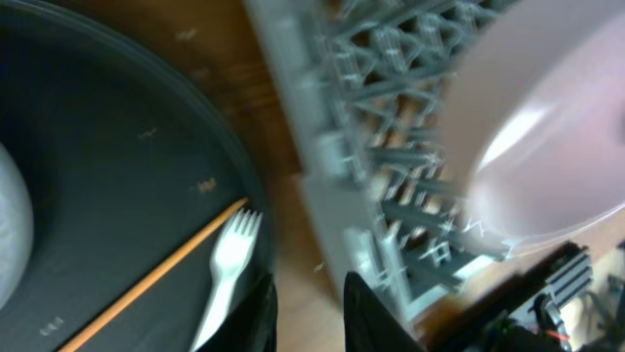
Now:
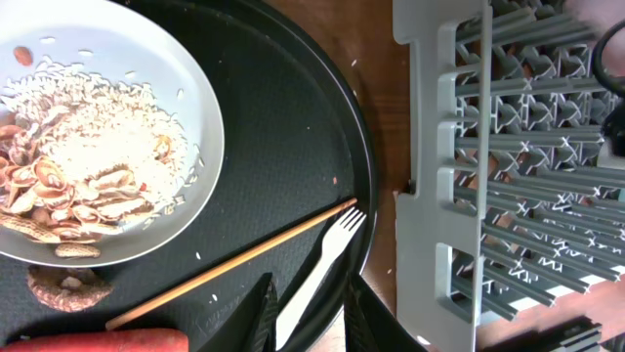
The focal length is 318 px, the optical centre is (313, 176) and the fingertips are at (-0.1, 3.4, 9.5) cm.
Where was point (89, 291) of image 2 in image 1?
out of view
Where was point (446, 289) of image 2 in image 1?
[385, 270]
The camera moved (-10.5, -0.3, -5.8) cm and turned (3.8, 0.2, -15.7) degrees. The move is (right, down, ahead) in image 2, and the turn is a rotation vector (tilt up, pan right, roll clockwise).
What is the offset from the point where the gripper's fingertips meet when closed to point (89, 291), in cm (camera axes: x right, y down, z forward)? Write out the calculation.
Match in image 1: out of view, so can't triangulate
Estimated depth: about 22.2 cm
Right of the camera: about -15.9 cm
Down from the camera: about 8.2 cm
Offset = (right, down, depth) - fingertips = (-15.9, 8.2, 22.2) - (-0.1, 3.4, 9.5) = (-15.8, 4.8, 12.7) cm
Between the fingers? no
